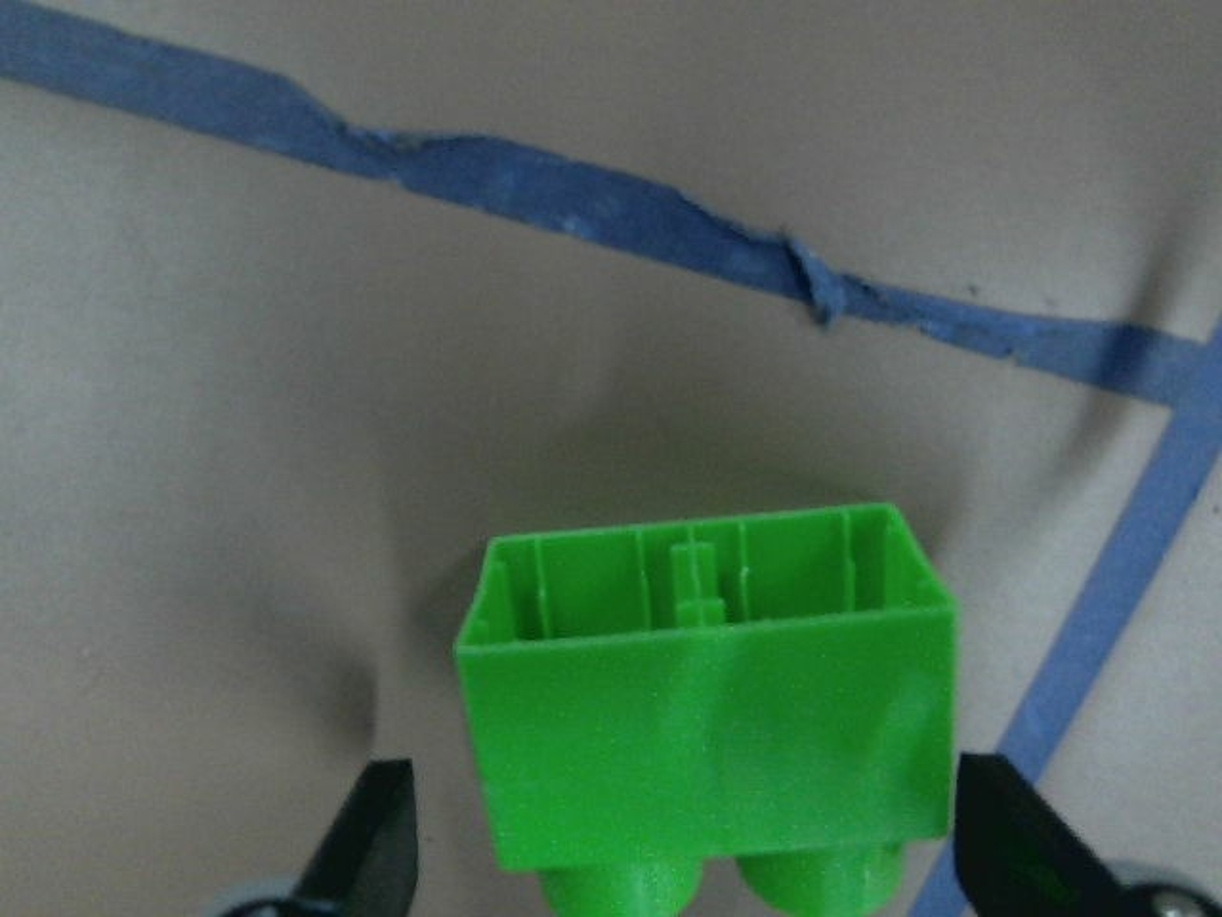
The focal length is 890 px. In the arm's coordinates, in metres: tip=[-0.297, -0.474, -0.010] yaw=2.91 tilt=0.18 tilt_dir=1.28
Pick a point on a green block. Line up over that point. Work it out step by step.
Green block: at (690, 692)
Spot straight below the gripper: (680, 778)
Gap right in the image ~ -0.001 m
Gap up in the image ~ 0.042 m
Image right, in the arm's axes = (cos(yaw), sin(yaw)) = (cos(2.91), sin(2.91)) = (-0.973, 0.230)
Image up, in the arm's axes = (-sin(yaw), cos(yaw)) = (-0.230, -0.973)
Move = gap right * image right + gap up * image up = -0.001 * (-0.973, 0.230) + 0.042 * (-0.230, -0.973) = (-0.009, -0.041) m
Target = tip + move = (-0.297, -0.474) + (-0.009, -0.041) = (-0.306, -0.515) m
Distance to move = sqrt((-0.009)**2 + (-0.041)**2) = 0.042 m
Lined up before the move (within 0.02 m)? 0.042 >= 0.02, so no
